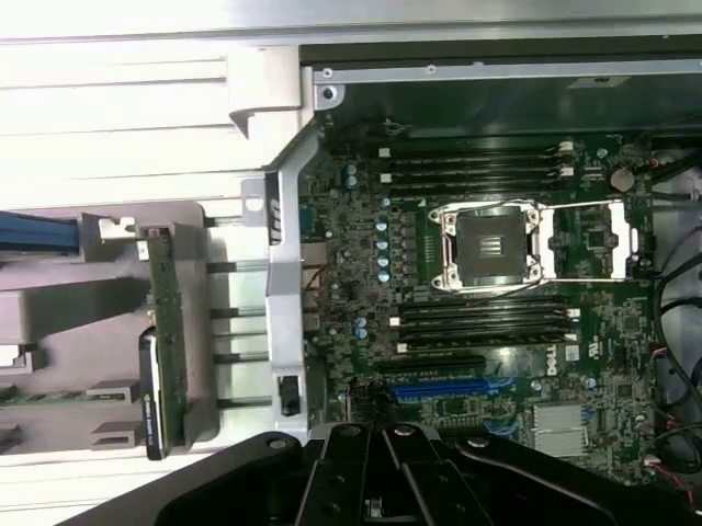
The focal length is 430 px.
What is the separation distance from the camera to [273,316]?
207 mm

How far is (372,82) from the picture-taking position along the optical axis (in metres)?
0.207

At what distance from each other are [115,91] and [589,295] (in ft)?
1.444

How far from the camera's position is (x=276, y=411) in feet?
0.689

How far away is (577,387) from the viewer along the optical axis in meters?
0.367

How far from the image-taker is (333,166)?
1.161 ft

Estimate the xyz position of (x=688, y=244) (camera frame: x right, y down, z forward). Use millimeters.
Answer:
(294, -20, 372)

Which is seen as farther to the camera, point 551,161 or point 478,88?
point 551,161

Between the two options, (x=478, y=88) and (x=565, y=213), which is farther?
(x=565, y=213)

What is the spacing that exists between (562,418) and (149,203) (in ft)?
1.295

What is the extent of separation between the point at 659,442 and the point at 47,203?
0.567 metres

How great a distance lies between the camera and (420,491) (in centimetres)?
7.9

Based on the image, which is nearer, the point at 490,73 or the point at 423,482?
the point at 423,482

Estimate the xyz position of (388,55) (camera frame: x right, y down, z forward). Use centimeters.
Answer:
(1.8, -10.1, 20.5)

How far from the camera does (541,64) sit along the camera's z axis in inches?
8.18

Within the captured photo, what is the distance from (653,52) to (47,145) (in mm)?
438

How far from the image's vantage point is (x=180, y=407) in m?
0.330
